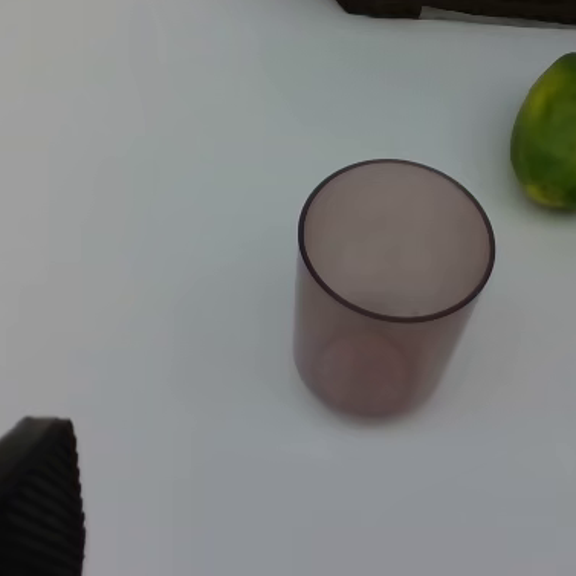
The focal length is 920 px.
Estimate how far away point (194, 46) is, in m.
0.514
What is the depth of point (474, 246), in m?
0.338
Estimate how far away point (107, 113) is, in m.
0.481
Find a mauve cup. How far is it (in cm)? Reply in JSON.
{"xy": [394, 239], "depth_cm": 37.0}
